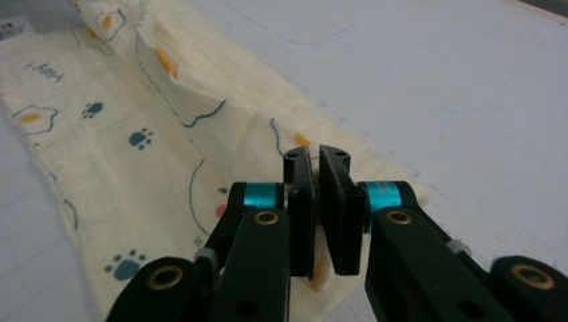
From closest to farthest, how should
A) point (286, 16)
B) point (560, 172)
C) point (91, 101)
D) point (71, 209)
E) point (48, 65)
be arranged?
point (71, 209)
point (560, 172)
point (91, 101)
point (48, 65)
point (286, 16)

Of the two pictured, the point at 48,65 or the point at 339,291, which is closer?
the point at 339,291

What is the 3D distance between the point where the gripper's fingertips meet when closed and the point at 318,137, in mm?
78

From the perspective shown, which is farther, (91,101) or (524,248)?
(91,101)

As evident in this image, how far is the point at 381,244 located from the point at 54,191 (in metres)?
0.18

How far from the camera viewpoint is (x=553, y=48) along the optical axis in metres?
0.26

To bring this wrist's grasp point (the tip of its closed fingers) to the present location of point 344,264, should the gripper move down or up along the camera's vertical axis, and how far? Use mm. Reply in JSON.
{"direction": "down", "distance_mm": 21}

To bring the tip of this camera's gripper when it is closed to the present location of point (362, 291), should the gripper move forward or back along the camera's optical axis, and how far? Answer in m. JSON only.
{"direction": "forward", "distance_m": 0.021}

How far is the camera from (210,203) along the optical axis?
159mm

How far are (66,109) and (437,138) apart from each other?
0.827ft

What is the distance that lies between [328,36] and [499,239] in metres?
0.20

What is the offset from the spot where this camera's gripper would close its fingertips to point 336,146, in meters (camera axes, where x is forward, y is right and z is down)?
(0.070, 0.025, -0.017)

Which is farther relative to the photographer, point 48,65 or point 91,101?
point 48,65

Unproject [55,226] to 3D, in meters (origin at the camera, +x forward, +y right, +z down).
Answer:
(0.150, -0.118, 0.033)

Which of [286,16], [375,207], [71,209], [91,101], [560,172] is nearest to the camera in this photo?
[375,207]

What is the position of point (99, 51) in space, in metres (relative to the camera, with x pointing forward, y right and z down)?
(0.238, -0.152, -0.091)

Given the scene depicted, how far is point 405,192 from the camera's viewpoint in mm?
82

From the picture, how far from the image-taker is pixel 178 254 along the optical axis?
14.3 cm

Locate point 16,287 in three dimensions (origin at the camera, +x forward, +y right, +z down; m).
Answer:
(0.132, -0.122, 0.058)

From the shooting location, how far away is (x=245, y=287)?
50mm

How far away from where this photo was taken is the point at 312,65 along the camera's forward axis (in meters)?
0.23

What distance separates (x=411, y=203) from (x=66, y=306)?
0.493 ft

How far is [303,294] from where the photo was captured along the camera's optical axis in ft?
0.43

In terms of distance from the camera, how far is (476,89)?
221mm

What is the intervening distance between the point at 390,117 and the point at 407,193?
0.429 feet

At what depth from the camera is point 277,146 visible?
0.14 metres

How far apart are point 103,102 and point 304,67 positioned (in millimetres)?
149
